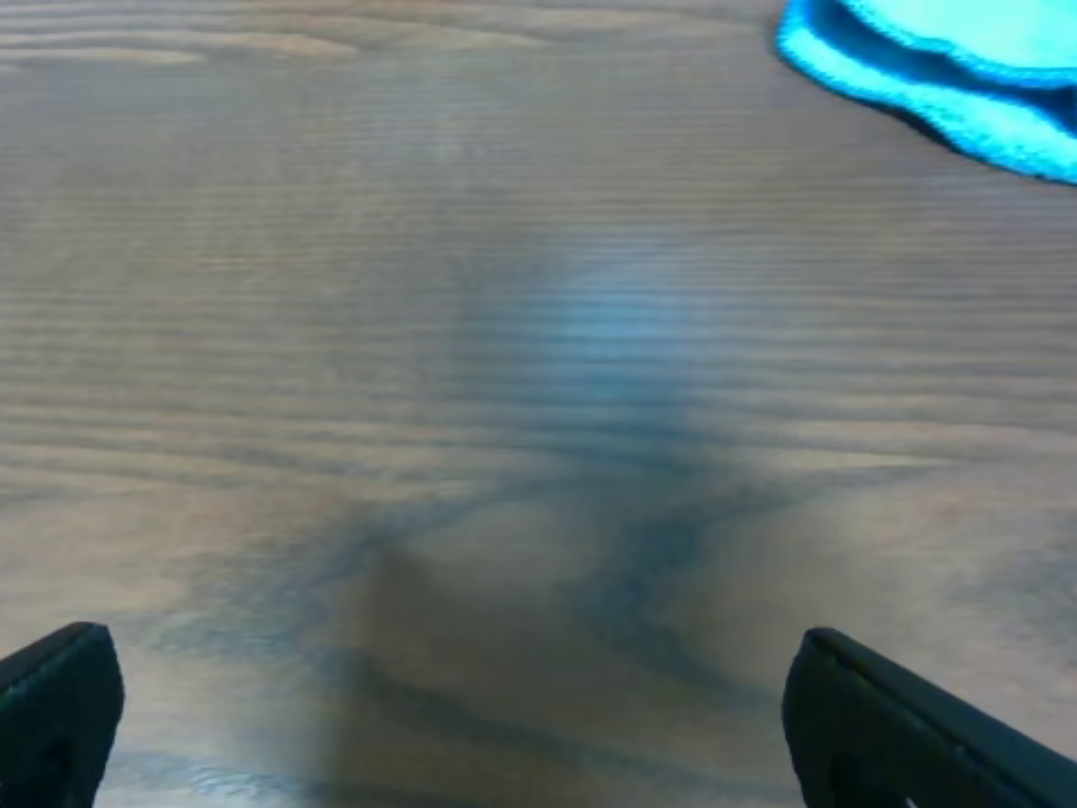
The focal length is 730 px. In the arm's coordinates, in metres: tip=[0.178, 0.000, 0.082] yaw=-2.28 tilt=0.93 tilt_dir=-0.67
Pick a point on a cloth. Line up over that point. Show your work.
Cloth: at (1026, 75)
Where the gripper would land: (455, 716)
Error right in the image ~ 0.197 m
Error up in the image ~ 0.203 m
Image right, in the arm's axes = (cos(yaw), sin(yaw)) = (cos(-2.28), sin(-2.28)) = (-0.651, -0.759)
Image up, in the arm's axes = (-sin(yaw), cos(yaw)) = (0.759, -0.651)
Move = error right * image right + error up * image up = 0.197 * (-0.651, -0.759) + 0.203 * (0.759, -0.651) = (0.026, -0.282) m
Goal = tip + move = (0.178, 0.000) + (0.026, -0.282) = (0.204, -0.282) m
Length of the move = sqrt(0.026**2 + (-0.282)**2) = 0.283 m
Lined up to begin with (within 0.02 m)? 0.283 >= 0.02, so no
